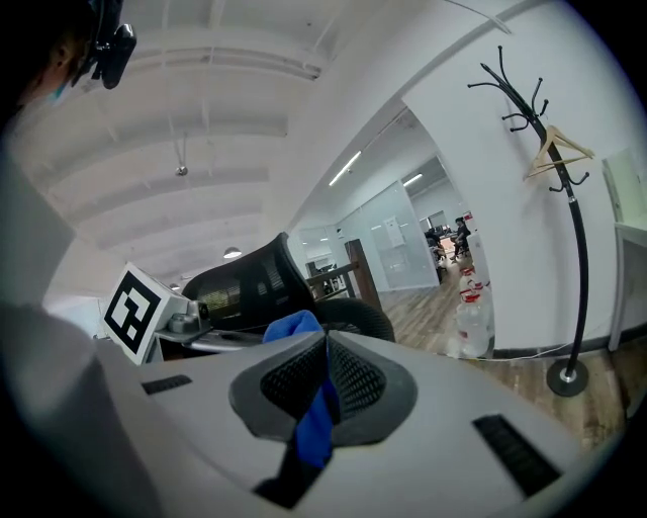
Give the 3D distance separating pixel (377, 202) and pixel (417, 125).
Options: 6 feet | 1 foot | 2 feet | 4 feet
6 feet
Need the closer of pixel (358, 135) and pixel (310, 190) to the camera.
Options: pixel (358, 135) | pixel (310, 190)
pixel (358, 135)
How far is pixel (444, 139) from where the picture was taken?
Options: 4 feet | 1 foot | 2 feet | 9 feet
2 feet
